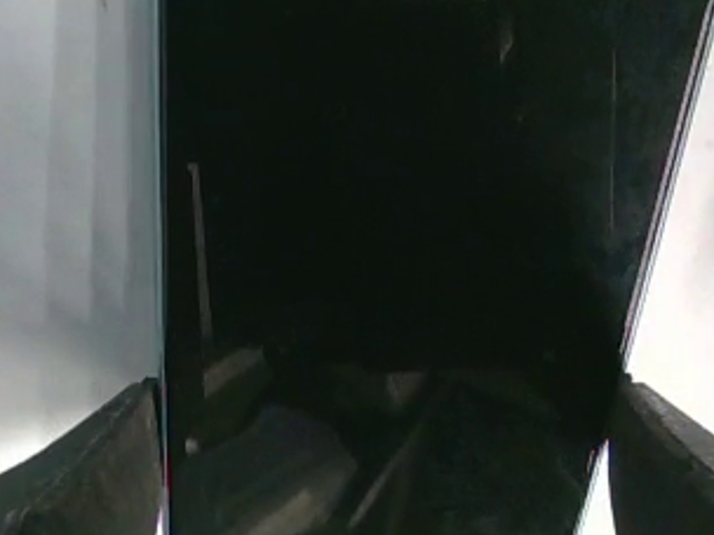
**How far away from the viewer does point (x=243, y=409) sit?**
about 14.1 centimeters

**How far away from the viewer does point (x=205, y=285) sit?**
about 13.2 centimeters

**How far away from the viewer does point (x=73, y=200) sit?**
about 13.3 centimeters

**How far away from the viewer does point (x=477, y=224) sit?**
about 12.8 centimeters

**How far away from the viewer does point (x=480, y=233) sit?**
about 12.9 centimeters

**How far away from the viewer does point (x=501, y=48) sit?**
about 11.6 centimeters

